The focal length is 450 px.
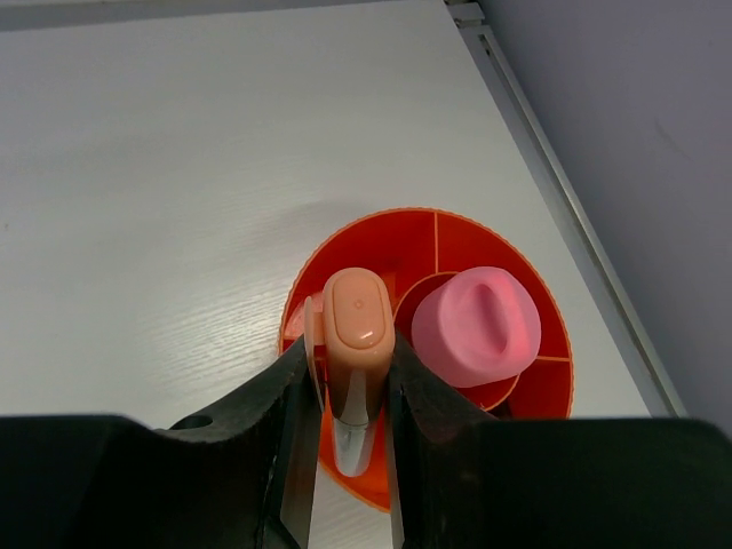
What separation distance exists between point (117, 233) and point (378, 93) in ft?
0.75

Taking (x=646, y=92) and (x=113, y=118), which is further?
(x=646, y=92)

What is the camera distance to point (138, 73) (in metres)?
0.32

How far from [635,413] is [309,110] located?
1.114 feet

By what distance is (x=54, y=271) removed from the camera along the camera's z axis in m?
0.27

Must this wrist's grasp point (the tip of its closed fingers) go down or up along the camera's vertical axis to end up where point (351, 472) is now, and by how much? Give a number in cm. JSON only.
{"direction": "down", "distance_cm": 5.4}

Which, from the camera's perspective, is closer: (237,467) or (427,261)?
(237,467)

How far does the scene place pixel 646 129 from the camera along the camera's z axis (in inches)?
14.03

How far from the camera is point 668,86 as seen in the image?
13.12 inches

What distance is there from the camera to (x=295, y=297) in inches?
8.27

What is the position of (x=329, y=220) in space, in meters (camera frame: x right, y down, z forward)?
(-0.027, -0.041, 0.325)

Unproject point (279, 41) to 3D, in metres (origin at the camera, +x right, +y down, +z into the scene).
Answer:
(-0.072, -0.192, 0.365)

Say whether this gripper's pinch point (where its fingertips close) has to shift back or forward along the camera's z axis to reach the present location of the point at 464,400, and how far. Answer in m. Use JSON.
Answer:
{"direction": "back", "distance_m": 0.064}

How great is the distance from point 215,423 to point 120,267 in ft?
0.80

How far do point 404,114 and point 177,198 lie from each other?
0.628ft

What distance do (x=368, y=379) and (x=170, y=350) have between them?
0.20 metres

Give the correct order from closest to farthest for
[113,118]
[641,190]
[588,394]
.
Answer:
[113,118], [588,394], [641,190]

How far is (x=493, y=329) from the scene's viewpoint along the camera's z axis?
0.16m

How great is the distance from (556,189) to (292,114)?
24.1cm

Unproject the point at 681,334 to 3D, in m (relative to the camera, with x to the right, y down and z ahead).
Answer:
(0.262, 0.047, 0.374)

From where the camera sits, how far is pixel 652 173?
36.1 cm

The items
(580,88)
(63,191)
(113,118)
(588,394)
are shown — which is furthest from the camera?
(580,88)

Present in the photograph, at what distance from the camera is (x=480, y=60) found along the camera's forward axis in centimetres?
43.8

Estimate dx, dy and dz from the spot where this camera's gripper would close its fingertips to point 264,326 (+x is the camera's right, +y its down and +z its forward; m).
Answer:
(-0.061, 0.012, 0.140)

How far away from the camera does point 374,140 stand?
0.36m

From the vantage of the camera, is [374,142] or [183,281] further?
[374,142]

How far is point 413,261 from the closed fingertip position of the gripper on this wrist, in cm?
11.4
